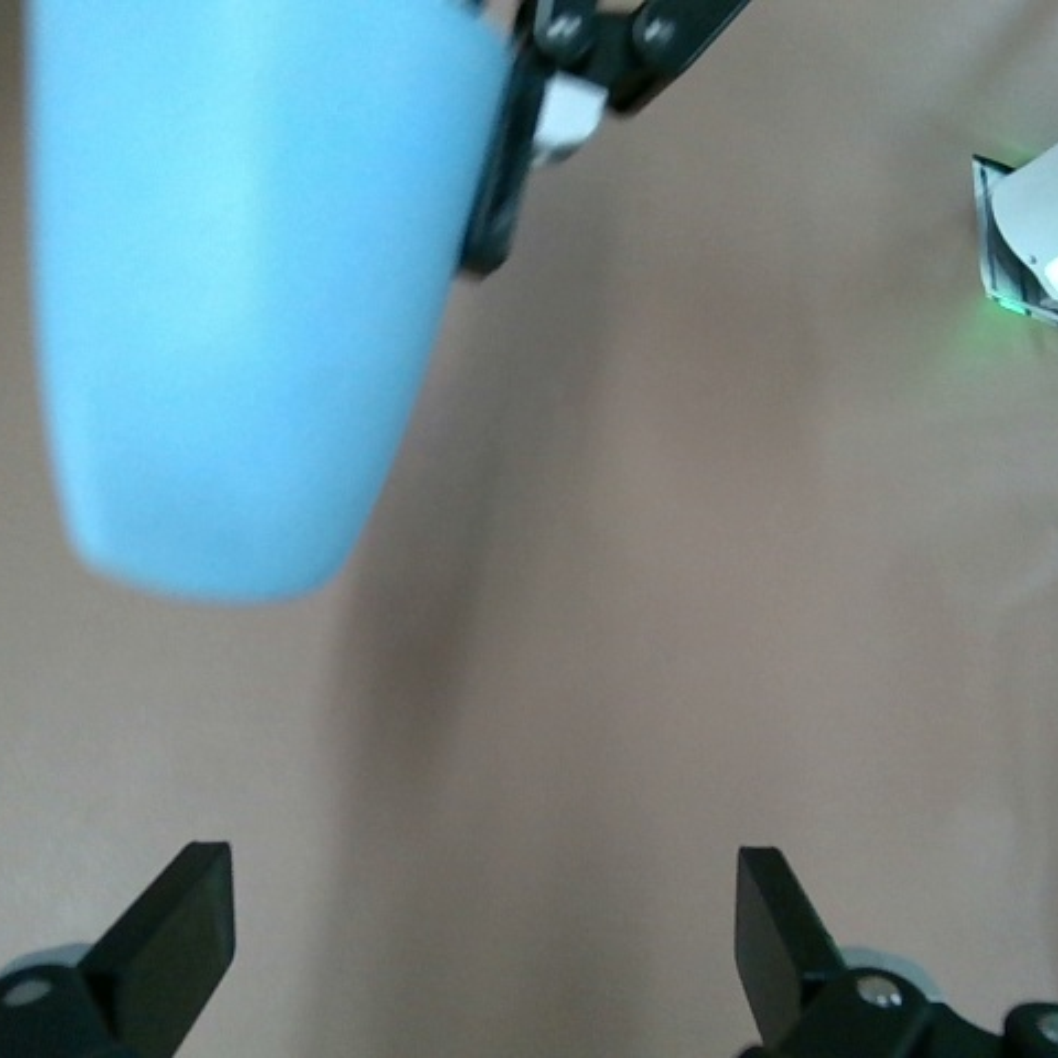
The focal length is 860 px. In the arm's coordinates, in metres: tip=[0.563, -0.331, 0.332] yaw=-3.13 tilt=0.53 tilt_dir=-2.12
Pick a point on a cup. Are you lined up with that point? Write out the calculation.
Cup: pixel (252, 289)
Spot straight below the gripper: (340, 859)
Offset right in the picture: about -0.056 m
Offset up in the picture: about 0.117 m
Picture right, in the arm's axes = (cos(yaw), sin(yaw)) = (cos(-3.13), sin(-3.13)) = (-1.000, -0.012)
Picture up, in the arm's axes = (-sin(yaw), cos(yaw)) = (0.012, -1.000)
Move = offset right * picture right + offset up * picture up = -0.056 * (-1.000, -0.012) + 0.117 * (0.012, -1.000) = (0.057, -0.116) m
Goal = tip + move = (0.563, -0.331) + (0.057, -0.116) = (0.620, -0.447) m
Distance to move = sqrt(0.057^2 + (-0.116)^2) = 0.129 m
Lined up (within 0.02 m)? 0.129 >= 0.02, so no
